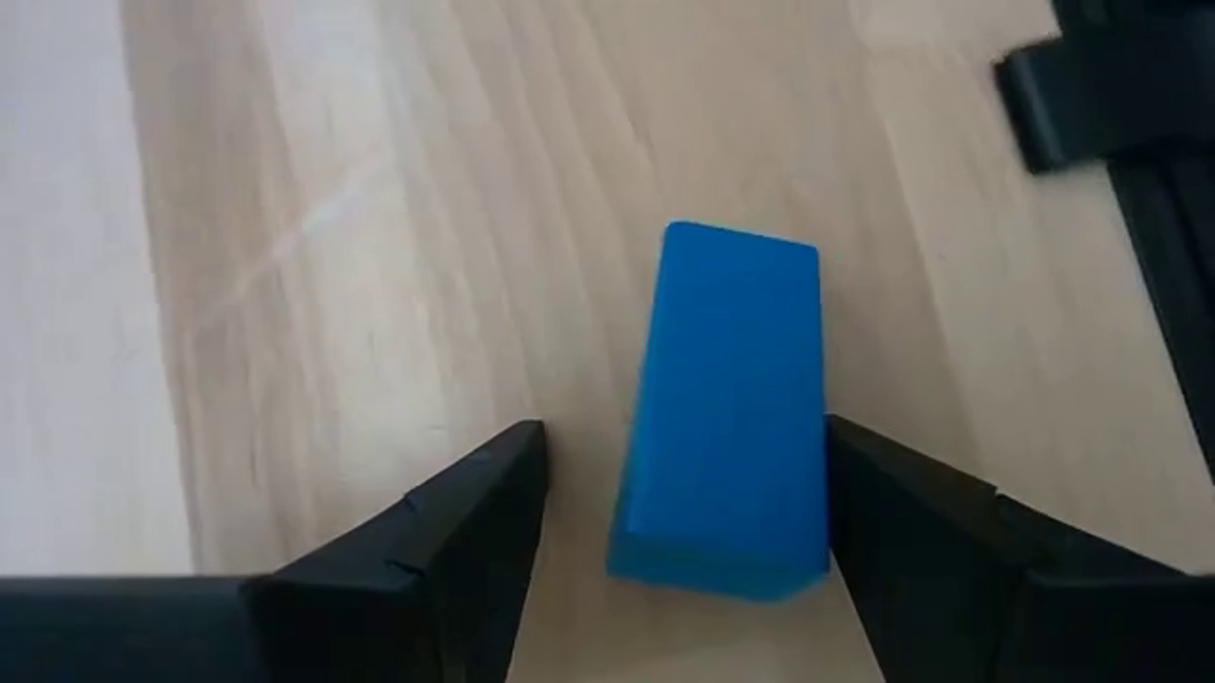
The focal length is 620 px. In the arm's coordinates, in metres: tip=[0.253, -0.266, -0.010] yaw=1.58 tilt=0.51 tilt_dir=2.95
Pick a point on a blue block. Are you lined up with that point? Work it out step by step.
Blue block: pixel (728, 403)
Where the gripper would land: (669, 455)
Error right in the picture ≈ 0.005 m
Error up in the picture ≈ 0.008 m
Picture right, in the arm's axes = (cos(yaw), sin(yaw)) = (cos(1.58), sin(1.58)) = (-0.009, 1.000)
Picture up, in the arm's axes = (-sin(yaw), cos(yaw)) = (-1.000, -0.009)
Move = error right × picture right + error up × picture up = 0.005 × (-0.009, 1.000) + 0.008 × (-1.000, -0.009) = (-0.008, 0.005) m
Target = tip + move = (0.253, -0.266) + (-0.008, 0.005) = (0.245, -0.261) m
Length of the move = √((-0.008)² + 0.005²) = 0.009 m
Lined up (within 0.02 m)? 0.009 < 0.02, so yes
